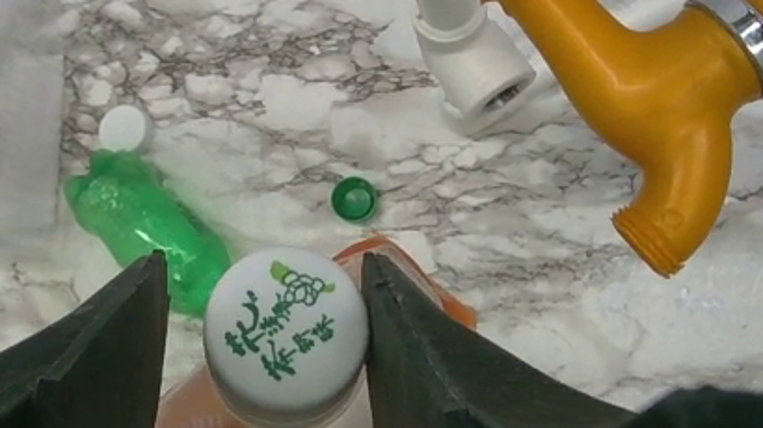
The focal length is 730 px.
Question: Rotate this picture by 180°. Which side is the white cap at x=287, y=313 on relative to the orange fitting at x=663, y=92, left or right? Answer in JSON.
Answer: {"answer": "right"}

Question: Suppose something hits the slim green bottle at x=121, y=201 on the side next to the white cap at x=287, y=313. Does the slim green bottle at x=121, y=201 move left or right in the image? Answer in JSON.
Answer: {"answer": "left"}

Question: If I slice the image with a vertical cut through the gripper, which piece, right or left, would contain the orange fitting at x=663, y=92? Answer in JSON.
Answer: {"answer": "right"}

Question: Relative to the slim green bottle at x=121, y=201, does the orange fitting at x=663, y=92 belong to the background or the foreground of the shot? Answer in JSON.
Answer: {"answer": "the foreground"}

